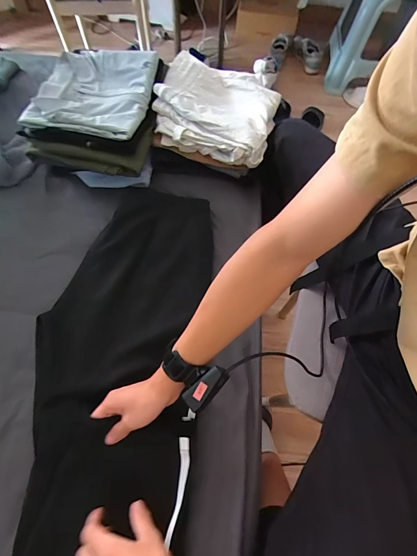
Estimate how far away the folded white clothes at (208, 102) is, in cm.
71.2
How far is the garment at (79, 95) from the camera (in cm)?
66.9
